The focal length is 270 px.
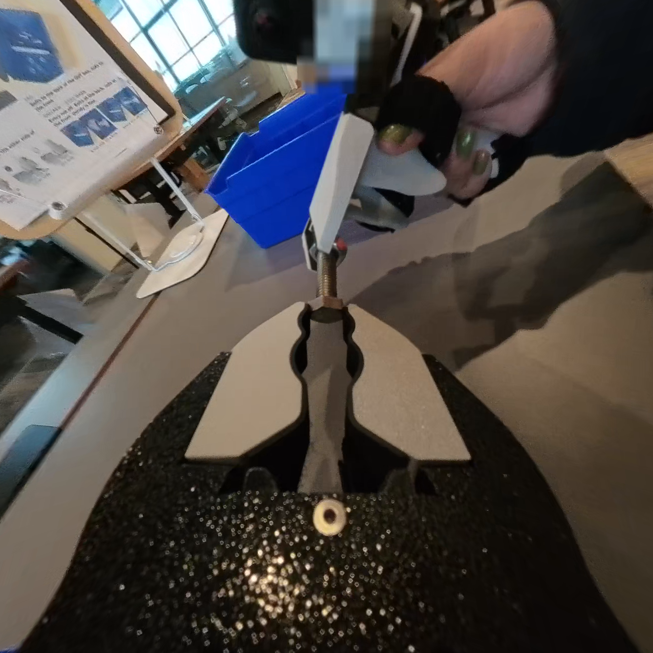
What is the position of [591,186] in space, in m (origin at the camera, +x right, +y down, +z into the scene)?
(0.209, -0.111, 0.216)

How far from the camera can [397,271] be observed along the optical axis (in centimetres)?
25.5

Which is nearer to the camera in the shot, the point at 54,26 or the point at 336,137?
the point at 336,137

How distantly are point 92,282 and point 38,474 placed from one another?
4264 millimetres

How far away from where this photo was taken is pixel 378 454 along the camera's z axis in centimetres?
6.8

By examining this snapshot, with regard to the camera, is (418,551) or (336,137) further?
(336,137)

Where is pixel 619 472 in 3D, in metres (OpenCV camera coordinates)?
(0.128, 0.064, 0.120)

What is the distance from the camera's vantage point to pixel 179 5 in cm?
438.0

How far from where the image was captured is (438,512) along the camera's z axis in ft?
0.166

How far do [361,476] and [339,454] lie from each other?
0.064 feet

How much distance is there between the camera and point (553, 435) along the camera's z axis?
137 millimetres

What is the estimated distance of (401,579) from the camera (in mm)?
43

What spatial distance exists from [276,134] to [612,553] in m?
0.563

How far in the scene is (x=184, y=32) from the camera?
456.4 centimetres

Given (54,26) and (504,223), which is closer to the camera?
(504,223)

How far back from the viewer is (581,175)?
8.93 inches

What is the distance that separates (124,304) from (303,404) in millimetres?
584
